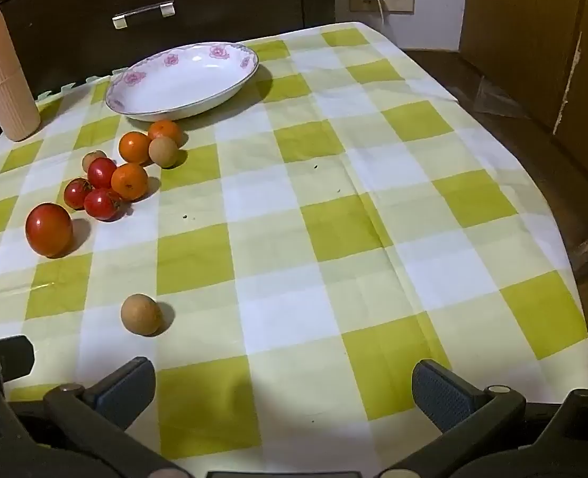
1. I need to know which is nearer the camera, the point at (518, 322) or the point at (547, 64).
point at (518, 322)
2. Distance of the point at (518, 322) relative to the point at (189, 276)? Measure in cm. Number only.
22.0
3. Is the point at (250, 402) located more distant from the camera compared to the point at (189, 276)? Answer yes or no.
no
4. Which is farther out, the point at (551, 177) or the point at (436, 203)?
point at (551, 177)
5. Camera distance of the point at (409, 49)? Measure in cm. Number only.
95.0
